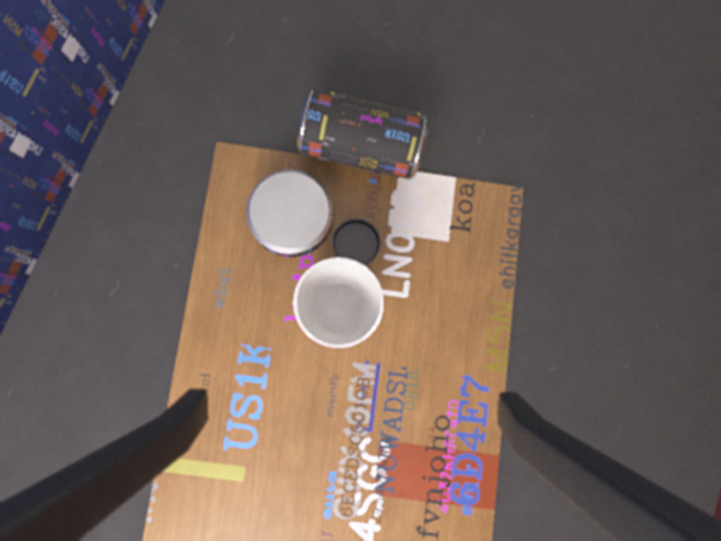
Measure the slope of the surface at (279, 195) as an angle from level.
0 degrees.
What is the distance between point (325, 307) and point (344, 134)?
171 mm.
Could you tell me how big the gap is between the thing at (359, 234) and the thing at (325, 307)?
16 mm.
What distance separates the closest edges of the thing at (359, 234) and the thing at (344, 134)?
50 mm.
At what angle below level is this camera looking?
81 degrees.
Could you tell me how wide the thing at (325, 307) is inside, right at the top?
74 mm.
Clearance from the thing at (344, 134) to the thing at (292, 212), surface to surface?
18 mm.
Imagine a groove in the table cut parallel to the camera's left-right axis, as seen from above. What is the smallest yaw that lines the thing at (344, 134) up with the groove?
13 degrees.
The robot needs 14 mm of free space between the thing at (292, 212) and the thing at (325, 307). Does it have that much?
Yes.
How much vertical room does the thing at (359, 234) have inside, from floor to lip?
9 mm.
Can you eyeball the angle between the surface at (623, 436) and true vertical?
90 degrees.
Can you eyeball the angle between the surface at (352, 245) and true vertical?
90 degrees.
